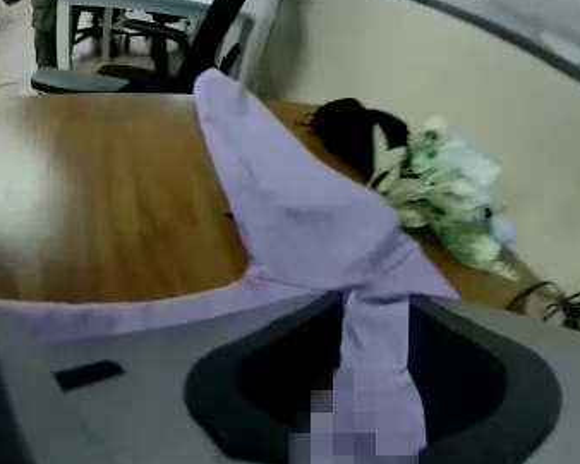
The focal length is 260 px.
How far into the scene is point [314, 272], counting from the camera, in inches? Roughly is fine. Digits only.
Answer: 8
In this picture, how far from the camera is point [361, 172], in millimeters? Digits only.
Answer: 324
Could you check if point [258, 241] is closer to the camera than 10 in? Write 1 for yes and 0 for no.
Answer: 1
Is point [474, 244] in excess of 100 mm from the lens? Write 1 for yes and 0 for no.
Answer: 1
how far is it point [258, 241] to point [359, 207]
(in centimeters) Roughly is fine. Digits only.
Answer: 10
